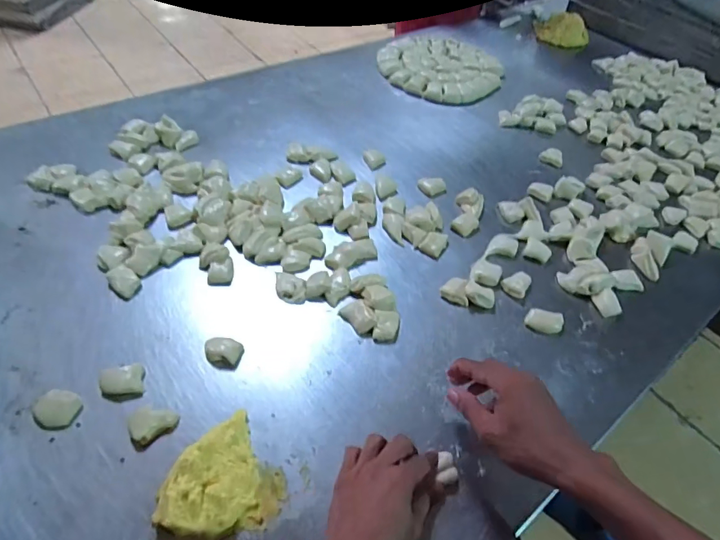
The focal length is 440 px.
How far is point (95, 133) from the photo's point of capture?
33.64 inches

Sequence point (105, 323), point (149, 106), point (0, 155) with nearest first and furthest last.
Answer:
point (105, 323), point (0, 155), point (149, 106)

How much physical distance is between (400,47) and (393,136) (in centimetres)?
41.3

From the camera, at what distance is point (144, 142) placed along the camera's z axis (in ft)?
2.77

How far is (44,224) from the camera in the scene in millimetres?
705

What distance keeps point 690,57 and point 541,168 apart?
2.887 ft

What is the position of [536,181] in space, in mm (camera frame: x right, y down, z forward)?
(348, -174, 852)

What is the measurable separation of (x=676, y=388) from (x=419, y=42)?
4.795ft

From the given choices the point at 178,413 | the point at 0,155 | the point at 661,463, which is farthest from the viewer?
the point at 661,463

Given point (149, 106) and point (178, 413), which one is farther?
point (149, 106)

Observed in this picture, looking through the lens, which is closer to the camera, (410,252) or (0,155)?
(410,252)

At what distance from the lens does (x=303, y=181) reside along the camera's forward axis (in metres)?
0.80

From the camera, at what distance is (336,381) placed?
54.0 centimetres

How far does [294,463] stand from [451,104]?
0.86 meters

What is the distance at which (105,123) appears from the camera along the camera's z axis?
884 mm

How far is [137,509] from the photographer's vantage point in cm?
44.5

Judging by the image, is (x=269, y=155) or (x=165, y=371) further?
(x=269, y=155)

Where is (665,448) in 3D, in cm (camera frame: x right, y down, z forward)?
(102.9, 60.2, 143.0)

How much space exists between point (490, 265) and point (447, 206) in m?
0.16

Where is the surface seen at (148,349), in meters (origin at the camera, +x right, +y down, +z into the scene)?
(-0.257, 0.097, 0.563)

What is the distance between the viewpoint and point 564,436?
0.37 meters

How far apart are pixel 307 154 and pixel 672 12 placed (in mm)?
1265

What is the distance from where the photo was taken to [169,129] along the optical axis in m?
0.85
